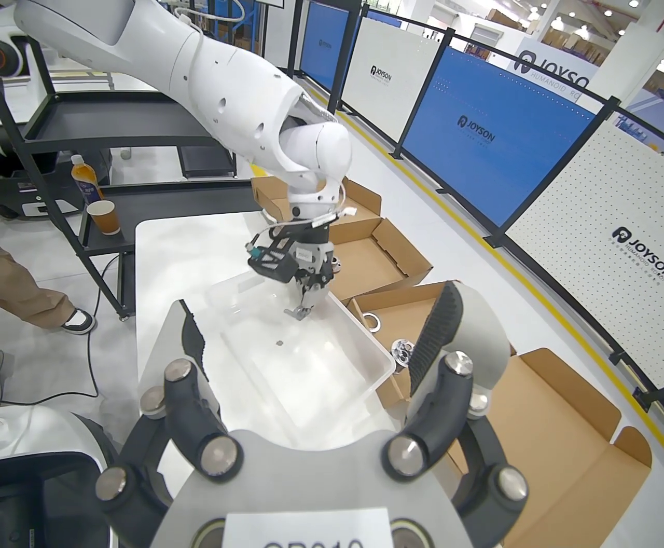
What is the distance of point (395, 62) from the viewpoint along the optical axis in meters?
2.203

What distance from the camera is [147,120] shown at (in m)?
0.655

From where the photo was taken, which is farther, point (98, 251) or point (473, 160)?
point (473, 160)

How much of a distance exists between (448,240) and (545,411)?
1.497 m

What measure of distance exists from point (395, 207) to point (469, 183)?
2.059ft

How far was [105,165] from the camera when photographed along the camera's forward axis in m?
1.238

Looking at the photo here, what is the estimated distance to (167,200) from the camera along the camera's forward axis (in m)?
0.899

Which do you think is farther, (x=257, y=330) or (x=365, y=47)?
(x=365, y=47)

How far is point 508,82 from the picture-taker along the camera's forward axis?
1.534 metres

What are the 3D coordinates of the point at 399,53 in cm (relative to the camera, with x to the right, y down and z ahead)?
(67.4, -199.1, 214.6)

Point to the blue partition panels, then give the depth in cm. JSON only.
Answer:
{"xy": [469, 125], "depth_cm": 180.5}

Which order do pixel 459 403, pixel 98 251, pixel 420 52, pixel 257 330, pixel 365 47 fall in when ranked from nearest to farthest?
pixel 459 403 < pixel 257 330 < pixel 98 251 < pixel 420 52 < pixel 365 47

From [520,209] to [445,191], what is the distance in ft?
1.990

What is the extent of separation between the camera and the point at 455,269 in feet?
5.220

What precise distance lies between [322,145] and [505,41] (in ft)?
9.386

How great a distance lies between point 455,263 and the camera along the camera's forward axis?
162.4cm

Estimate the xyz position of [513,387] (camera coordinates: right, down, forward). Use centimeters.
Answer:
(34.8, 21.4, 44.8)

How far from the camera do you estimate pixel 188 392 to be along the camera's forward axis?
7.3 centimetres
